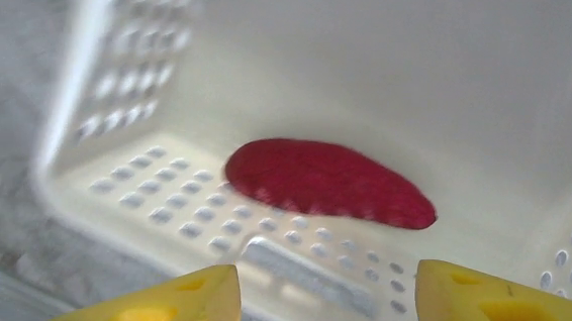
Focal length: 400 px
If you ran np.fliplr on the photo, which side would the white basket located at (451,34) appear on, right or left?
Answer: left
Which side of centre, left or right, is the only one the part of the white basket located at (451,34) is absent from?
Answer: left
